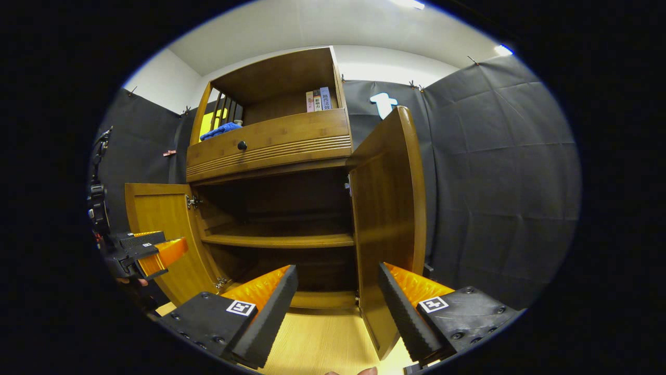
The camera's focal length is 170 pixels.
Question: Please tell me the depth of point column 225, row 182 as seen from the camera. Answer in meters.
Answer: 0.457 meters

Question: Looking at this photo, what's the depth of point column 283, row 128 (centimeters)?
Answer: 39.8 centimeters

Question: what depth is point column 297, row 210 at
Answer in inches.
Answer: 30.5 inches

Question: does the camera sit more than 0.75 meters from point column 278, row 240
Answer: no

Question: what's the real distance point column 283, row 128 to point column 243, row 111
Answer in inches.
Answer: 26.0 inches

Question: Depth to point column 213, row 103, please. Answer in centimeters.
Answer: 84.6 centimeters

